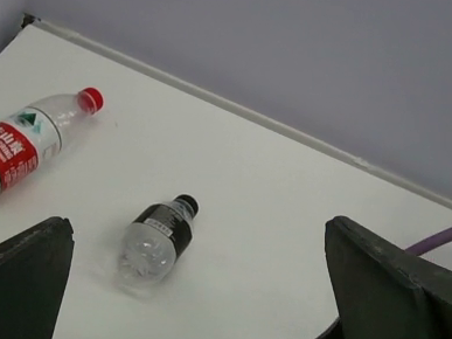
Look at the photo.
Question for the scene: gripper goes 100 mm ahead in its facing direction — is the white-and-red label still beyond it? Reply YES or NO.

YES

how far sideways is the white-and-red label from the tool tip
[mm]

190 to the left

